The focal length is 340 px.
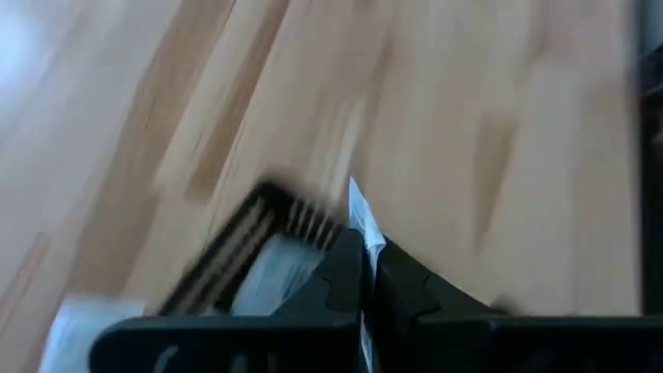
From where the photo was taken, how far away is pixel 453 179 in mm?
261

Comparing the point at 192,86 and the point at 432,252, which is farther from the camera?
the point at 192,86

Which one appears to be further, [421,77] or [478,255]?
[421,77]

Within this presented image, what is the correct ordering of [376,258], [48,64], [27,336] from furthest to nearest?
[48,64] > [27,336] > [376,258]

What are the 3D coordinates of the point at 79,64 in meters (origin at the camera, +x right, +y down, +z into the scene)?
(-0.201, -0.098, 0.262)

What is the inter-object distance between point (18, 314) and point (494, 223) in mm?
325

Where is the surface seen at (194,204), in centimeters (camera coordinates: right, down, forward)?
(-9.9, 1.1, 23.7)

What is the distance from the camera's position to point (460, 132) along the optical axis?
27.4 centimetres

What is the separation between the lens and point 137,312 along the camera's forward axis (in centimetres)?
21.2

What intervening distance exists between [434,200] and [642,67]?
24.1cm

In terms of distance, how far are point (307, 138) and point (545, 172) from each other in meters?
0.194

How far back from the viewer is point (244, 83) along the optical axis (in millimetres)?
270

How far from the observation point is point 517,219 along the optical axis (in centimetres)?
25.5

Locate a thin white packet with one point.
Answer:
(359, 212)

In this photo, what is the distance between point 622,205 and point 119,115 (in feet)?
1.313

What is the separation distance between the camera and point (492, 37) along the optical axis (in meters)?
0.308

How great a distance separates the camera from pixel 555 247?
9.87 inches

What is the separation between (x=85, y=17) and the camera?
27.5 centimetres
